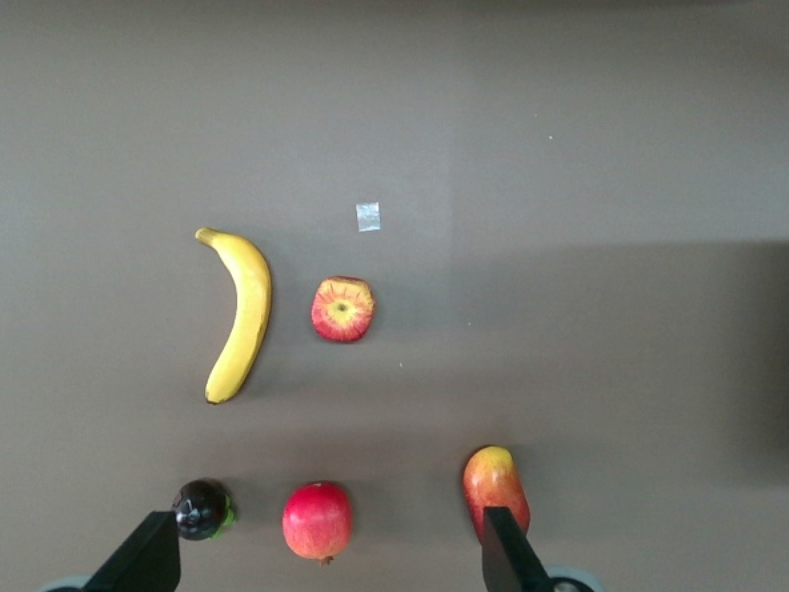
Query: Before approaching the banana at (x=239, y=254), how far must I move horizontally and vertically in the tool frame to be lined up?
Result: left 12.5 cm, then up 10.4 cm
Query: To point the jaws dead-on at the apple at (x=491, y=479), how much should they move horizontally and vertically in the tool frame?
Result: right 14.3 cm, then down 13.5 cm
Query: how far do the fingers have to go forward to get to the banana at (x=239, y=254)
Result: 39.3 cm
